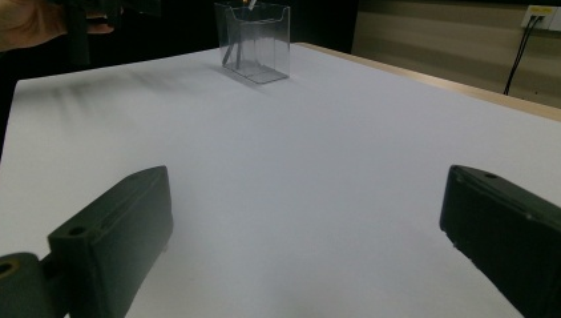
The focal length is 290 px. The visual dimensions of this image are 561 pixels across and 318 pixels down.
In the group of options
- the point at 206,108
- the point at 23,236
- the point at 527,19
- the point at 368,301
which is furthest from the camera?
the point at 527,19

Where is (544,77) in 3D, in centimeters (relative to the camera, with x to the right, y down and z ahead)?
(103.9, -32.0, 113.2)

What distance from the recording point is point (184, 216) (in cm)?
21.1

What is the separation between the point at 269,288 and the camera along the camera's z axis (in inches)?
6.38

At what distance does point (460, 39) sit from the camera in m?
1.292

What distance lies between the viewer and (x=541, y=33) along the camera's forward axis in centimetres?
108.6

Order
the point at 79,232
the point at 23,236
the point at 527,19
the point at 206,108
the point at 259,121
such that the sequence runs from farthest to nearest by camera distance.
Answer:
the point at 527,19
the point at 206,108
the point at 259,121
the point at 23,236
the point at 79,232

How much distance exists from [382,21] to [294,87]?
4.507 ft

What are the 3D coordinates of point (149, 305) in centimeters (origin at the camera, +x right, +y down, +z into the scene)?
(-7.1, 7.9, 15.6)

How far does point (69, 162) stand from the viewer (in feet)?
0.892

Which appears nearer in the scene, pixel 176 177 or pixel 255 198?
pixel 255 198

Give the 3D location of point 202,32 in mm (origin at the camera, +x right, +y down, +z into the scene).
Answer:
(-233, -379, 862)

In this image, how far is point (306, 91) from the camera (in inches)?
15.76

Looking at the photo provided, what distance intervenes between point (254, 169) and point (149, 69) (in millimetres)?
370

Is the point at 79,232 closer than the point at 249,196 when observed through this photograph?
Yes

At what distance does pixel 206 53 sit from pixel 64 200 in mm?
437

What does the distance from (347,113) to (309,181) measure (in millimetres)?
136

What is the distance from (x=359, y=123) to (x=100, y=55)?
731mm

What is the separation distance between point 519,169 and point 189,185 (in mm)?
277

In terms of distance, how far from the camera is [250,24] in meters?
0.389

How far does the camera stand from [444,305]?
0.149m

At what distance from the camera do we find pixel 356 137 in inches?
11.54

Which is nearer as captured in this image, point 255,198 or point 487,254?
point 487,254
